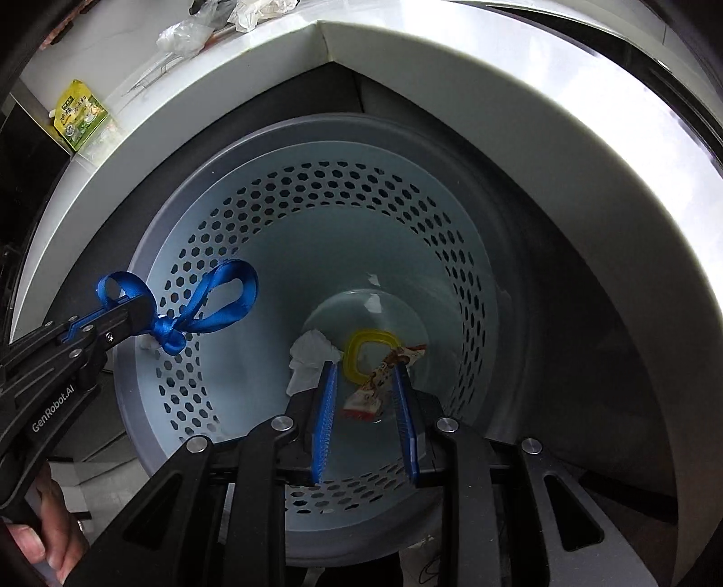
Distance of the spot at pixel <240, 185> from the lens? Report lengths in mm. It's roughly 189 millimetres from the lens.
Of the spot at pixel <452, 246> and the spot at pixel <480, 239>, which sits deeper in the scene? The spot at pixel <452, 246> is further.
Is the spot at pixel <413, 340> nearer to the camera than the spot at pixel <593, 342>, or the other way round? Going with the spot at pixel <593, 342>.
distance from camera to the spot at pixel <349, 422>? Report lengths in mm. The camera is 306 millimetres from the spot at pixel <349, 422>.
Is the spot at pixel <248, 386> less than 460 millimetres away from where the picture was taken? yes
